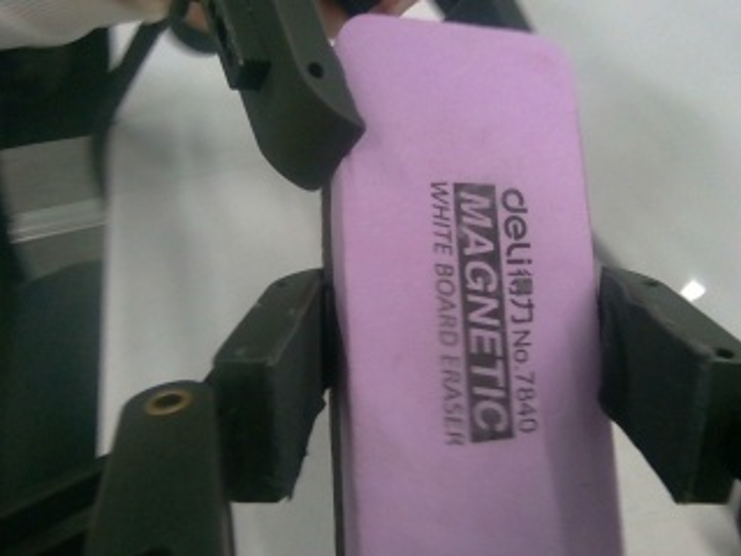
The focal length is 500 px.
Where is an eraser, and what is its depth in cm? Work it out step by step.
Pixel: (475, 462)
Endpoints: (337, 292), (594, 281)
Span in the image = √((594 − 337)² + (292 − 281)²) = 257 px
Physical span ≈ 4.9 cm
Distance from the camera = focal length × physical span ÷ span in the image = 500 × 4.9 ÷ 257 = 9.5 cm
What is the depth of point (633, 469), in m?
0.171
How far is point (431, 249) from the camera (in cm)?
9.1
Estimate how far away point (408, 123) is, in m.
0.093
